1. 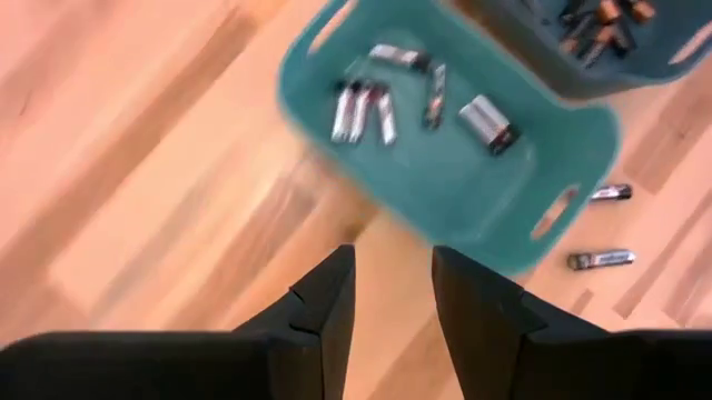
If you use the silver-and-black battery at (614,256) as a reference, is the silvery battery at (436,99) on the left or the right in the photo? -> left
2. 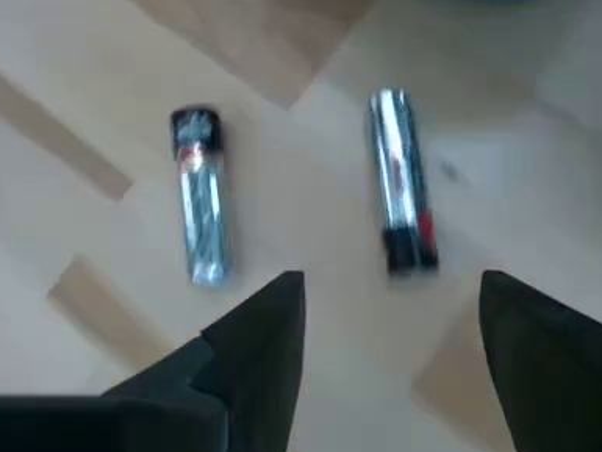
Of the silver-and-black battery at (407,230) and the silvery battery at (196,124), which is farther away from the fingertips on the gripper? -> silvery battery
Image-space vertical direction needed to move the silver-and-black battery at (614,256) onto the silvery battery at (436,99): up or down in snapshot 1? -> up
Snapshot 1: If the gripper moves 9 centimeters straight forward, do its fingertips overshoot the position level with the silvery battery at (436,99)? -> no
